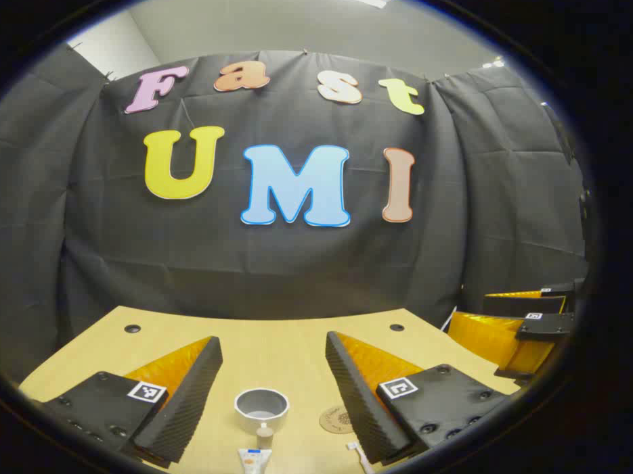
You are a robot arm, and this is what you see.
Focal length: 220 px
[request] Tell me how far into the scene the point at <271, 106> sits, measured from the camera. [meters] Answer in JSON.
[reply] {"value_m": 0.582}
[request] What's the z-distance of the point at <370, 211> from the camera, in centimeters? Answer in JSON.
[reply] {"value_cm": 68.0}
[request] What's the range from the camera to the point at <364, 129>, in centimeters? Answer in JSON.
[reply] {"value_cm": 64.9}
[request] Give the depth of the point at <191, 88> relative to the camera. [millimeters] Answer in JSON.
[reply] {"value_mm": 497}
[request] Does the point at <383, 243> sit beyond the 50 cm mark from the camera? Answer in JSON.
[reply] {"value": true}
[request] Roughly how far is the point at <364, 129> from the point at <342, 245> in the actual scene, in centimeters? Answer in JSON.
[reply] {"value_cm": 45.5}
